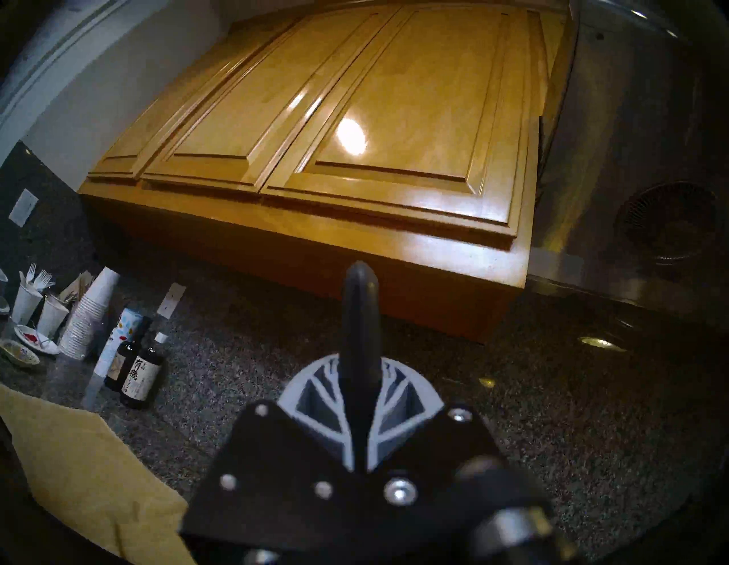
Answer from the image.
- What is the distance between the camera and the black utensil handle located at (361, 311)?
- It's 4 in away.
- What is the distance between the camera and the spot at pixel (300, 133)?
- It's 21 in away.
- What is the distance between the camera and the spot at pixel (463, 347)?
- It's 22 in away.
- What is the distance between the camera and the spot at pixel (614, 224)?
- It's 16 in away.
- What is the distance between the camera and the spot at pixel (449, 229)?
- It's 15 in away.
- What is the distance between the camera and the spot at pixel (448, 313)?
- It's 19 in away.
